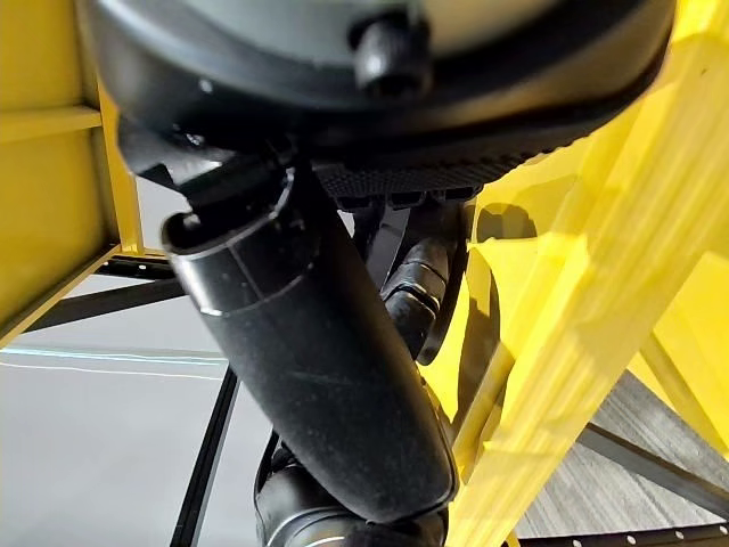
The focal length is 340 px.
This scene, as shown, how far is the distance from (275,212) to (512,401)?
12.5 centimetres

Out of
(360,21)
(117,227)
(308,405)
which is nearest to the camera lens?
(360,21)

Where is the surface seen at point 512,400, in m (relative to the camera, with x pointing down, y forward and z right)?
(0.046, 0.135, 0.059)

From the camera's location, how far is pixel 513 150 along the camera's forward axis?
0.203ft

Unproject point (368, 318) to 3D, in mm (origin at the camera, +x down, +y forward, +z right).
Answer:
(6, 62, 1)

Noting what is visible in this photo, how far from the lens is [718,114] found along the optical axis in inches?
3.61

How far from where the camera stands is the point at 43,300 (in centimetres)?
36.8

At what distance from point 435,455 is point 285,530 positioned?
6.9 centimetres

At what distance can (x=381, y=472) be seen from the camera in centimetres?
7.2

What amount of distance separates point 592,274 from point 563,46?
85 millimetres

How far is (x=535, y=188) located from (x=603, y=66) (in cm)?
8.9

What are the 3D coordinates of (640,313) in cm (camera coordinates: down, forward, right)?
(1.0, 11.9, 9.7)

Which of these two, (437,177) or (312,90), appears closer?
(312,90)

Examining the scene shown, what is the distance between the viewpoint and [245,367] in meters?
0.060

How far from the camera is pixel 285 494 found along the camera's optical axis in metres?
0.119

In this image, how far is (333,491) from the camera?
7.7cm

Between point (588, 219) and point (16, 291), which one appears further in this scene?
point (16, 291)

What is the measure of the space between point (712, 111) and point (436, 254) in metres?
0.102

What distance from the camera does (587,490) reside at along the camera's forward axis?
2.293 feet

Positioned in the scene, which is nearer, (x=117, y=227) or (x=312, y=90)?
(x=312, y=90)

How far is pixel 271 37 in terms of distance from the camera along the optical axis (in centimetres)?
3.9

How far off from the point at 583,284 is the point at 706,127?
5.3cm

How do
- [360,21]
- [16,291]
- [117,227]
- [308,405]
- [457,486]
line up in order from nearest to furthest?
[360,21] → [308,405] → [457,486] → [16,291] → [117,227]
